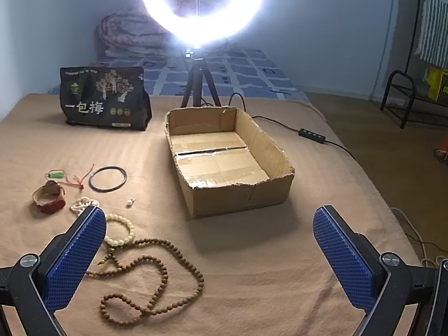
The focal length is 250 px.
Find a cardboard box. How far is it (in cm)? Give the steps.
Pixel: (229, 166)
Edges: (175, 165), (278, 147)
Size in the image = sqrt((278 - 175)**2 + (165 - 147)**2) = 105 px
Real size ~ 18.8 cm
Distance from the camera = focal length * real size / size in the image = 250 * 18.8 / 105 = 44.8 cm
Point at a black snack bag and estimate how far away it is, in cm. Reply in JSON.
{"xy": [97, 95], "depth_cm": 54.0}
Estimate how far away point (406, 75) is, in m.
1.348
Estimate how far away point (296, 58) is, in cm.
176.3
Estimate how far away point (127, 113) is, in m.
0.541
